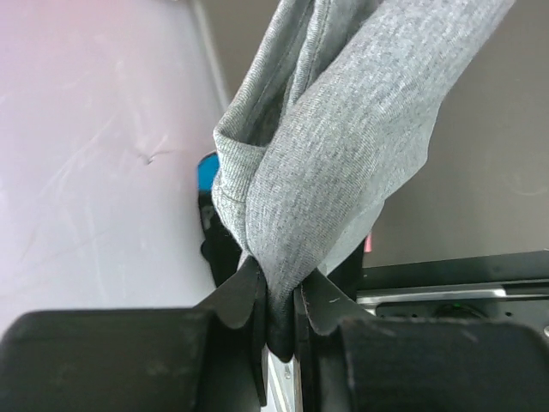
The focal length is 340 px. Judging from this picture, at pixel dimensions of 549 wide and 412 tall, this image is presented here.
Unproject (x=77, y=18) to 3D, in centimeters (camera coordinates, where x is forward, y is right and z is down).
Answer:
(39.9, -24.3, -22.7)

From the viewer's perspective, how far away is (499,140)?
34.7 centimetres

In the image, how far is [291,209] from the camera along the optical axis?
0.11 meters

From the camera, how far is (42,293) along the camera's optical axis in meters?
0.32

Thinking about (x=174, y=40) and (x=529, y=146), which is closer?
(x=529, y=146)

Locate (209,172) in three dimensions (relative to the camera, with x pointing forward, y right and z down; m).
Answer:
(0.425, -0.088, -0.043)

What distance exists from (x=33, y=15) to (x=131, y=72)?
116mm

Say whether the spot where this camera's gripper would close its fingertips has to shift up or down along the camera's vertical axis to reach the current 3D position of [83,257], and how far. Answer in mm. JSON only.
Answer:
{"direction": "down", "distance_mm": 36}

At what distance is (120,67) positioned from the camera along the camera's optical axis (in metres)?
0.44

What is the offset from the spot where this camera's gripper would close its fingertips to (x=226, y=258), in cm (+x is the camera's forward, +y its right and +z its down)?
(30.2, -7.2, 5.1)

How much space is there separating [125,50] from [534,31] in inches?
18.59

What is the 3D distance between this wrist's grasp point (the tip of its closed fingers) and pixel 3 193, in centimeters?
30.3

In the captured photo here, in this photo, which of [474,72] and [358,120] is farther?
[474,72]

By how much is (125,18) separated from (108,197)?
256 millimetres

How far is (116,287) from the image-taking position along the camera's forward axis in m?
0.38

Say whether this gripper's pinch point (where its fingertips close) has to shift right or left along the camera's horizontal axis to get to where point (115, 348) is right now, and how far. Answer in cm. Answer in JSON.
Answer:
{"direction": "left", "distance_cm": 1.7}

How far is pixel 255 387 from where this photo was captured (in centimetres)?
6.6

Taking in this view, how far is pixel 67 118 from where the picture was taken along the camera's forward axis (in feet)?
1.21

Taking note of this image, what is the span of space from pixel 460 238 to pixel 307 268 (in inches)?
13.41

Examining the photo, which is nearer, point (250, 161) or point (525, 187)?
point (250, 161)

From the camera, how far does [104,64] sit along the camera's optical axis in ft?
1.37

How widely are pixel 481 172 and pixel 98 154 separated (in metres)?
0.43

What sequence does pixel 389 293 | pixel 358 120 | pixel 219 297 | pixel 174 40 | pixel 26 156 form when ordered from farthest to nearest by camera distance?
pixel 174 40 → pixel 389 293 → pixel 26 156 → pixel 358 120 → pixel 219 297

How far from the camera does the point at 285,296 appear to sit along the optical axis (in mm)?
86

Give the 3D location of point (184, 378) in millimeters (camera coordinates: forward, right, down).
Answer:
(30, -9, 16)

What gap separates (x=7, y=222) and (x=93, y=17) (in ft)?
0.91

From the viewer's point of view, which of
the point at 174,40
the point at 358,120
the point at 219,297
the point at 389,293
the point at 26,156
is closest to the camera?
the point at 219,297
